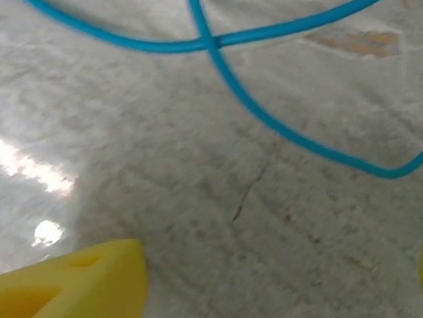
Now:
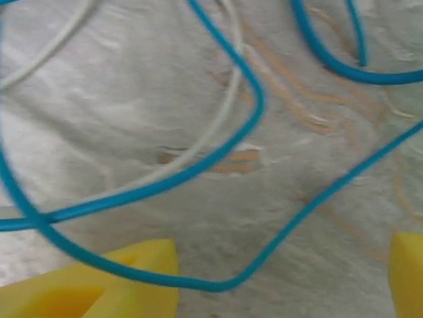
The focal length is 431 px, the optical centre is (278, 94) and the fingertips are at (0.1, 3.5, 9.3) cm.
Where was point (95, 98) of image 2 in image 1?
out of view
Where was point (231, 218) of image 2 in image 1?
[361, 102]
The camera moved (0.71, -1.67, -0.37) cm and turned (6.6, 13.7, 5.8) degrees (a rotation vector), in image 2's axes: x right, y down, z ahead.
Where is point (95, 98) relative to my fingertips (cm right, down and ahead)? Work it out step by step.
Match in image 1: out of view, so can't triangulate
Estimated depth ≈ 9.2 cm
Right of the camera = (x − centre x) × depth ÷ focal length = (95 − 278) × 9.2 ÷ 431 = -3.9 cm
Down from the camera = (y − centre y) × depth ÷ focal length = (98 − 94) × 9.2 ÷ 431 = 0.1 cm
From the fingertips = (right, down, depth) − fingertips = (-3.9, 0.1, 9.2) − (0.1, 3.5, 9.3) = (-4.0, -3.4, -0.1) cm
Would closing now pinch that exact spot? no
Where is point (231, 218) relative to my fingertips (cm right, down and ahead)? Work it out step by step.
Match in image 1: (361, 102)
Lens distortion: small
Without the rotation = (361, 102) rotated by (-6.6, -13.7, -5.8) degrees = (260, 148)
Shift in y = 148 − 218 = -70 px
Pixels from centre = 148 − 94 = 54 px
Depth = (focal length × move down − pixels from centre × move ahead) ÷ shift = (431 × (-1.67) − 54 × (-0.37)) ÷ (-70) = (-719.77 − (-19.98)) ÷ (-70) = -699.79 ÷ (-70) = 10.0 cm
Right of the camera = (x − centre x) × depth ÷ focal length = (231 − 278) × 10.0 ÷ 431 = -1.1 cm
Down from the camera = (y − centre y) × depth ÷ focal length = (218 − 94) × 10.0 ÷ 431 = 2.9 cm
From the fingertips = (right, down, depth) − fingertips = (-1.1, 2.9, 10.0) − (0.1, 3.5, 9.3) = (-1.2, -0.6, 0.7) cm
Would closing now pinch that exact spot? maybe
